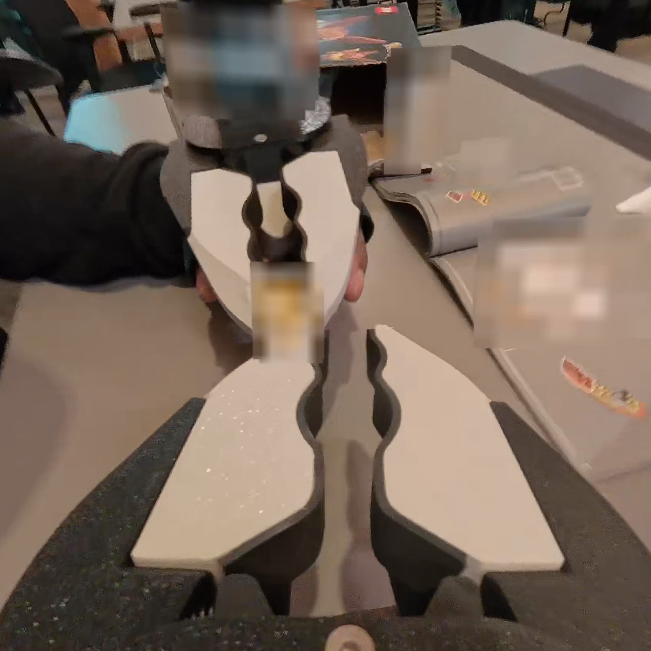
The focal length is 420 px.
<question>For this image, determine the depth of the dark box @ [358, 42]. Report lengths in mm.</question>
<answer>In this image, the depth of the dark box @ [358, 42] is roughly 493 mm.</answer>
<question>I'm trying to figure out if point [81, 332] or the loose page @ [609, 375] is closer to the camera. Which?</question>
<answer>Looking at point [81, 332] and the loose page @ [609, 375], what sits nearer the lens is the loose page @ [609, 375].</answer>
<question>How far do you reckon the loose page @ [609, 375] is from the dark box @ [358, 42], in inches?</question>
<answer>distance from the loose page @ [609, 375] to the dark box @ [358, 42] is roughly 17.5 in</answer>
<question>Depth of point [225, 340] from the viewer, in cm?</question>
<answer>The camera is separated from point [225, 340] by 29.1 cm.</answer>
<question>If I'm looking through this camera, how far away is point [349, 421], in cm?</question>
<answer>From the lens, point [349, 421] is about 23.3 cm away.</answer>
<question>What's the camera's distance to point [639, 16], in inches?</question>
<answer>Point [639, 16] is at a depth of 87.9 in.</answer>
